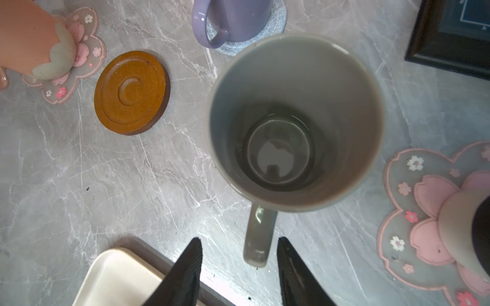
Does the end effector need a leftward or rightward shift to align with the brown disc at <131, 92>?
Left
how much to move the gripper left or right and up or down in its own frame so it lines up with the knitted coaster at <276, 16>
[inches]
1.9 in to the right and 5.1 in up
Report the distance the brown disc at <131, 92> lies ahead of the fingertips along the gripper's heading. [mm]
182 mm
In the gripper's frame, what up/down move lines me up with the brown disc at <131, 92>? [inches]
1.8 in up
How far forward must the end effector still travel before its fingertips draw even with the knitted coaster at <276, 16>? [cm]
20.0 cm
